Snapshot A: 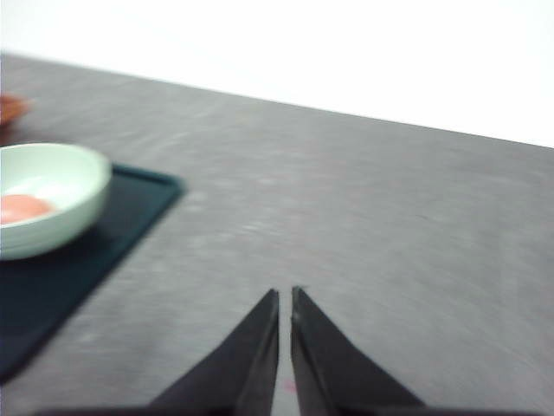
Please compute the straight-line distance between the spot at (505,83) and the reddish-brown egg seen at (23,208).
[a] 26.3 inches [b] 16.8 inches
a

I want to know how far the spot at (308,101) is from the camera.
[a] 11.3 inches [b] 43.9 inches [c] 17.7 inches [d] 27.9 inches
d

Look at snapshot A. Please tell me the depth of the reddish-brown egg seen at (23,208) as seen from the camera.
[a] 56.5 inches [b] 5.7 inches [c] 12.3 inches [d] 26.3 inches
c

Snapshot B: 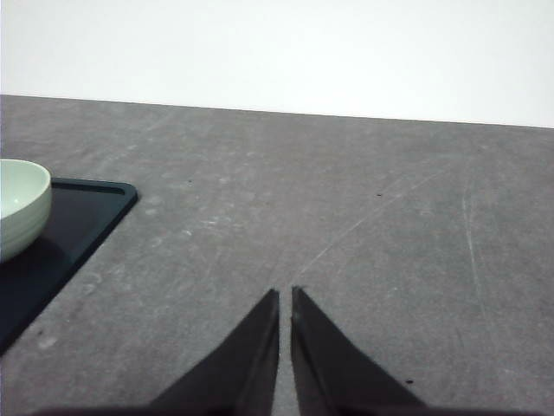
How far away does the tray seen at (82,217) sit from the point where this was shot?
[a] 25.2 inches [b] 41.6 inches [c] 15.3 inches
c

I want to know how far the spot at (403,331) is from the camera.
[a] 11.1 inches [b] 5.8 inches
a

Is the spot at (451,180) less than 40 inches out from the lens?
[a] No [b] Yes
b

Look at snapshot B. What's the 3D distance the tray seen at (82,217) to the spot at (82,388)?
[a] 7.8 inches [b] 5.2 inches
a

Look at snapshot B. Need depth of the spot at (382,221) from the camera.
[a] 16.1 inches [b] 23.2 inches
a

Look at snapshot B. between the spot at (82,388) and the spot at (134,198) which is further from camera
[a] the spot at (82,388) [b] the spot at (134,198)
b

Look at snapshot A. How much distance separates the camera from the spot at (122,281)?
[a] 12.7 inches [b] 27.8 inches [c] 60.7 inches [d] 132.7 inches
a

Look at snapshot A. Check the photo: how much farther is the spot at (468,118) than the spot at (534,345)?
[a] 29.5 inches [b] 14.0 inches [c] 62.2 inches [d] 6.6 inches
b

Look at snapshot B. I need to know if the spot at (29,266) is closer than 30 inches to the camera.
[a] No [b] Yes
b

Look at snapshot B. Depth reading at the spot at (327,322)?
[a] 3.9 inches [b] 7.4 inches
a

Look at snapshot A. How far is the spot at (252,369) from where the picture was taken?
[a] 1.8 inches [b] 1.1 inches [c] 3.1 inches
c

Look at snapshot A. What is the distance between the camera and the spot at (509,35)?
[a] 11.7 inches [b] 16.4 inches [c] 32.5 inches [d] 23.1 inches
d

